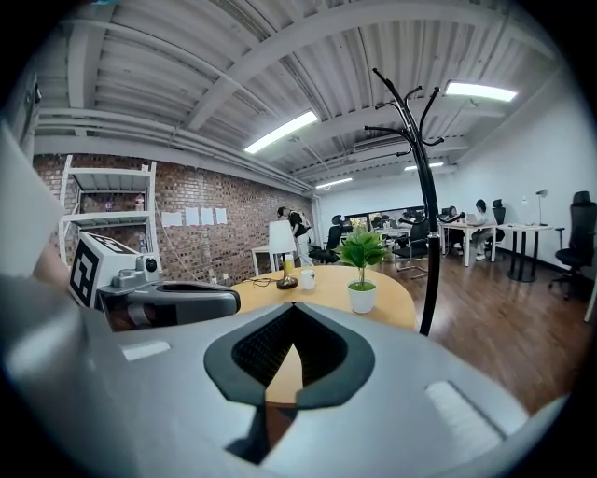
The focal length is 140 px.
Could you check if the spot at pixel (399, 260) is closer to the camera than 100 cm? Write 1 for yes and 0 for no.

0

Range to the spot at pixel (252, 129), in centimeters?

Looks like 226.9 cm.

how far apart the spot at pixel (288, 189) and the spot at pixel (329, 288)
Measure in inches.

That's roughly 174.9 in.

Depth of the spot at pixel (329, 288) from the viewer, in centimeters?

Close to 69.6 cm.

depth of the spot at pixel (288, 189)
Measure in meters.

Around 4.730 m.

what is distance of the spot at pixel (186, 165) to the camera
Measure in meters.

Roughly 1.977 m.

